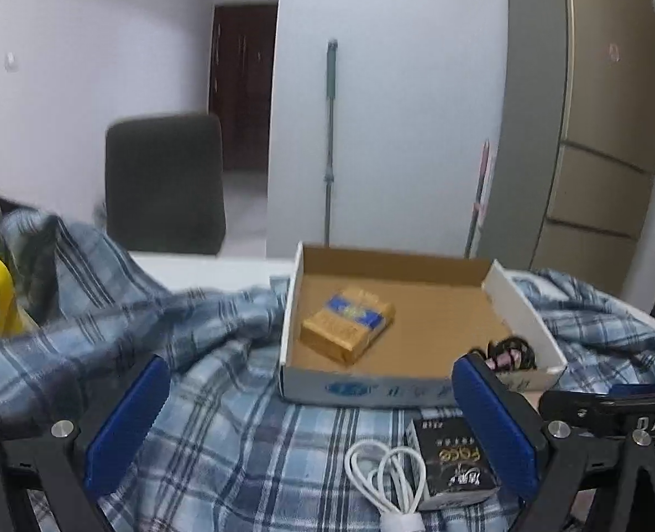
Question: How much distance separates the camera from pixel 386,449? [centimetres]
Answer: 18.6 cm

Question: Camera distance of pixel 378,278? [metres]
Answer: 0.395 m

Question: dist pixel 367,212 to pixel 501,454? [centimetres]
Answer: 138.2 cm

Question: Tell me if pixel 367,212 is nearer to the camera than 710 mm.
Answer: no

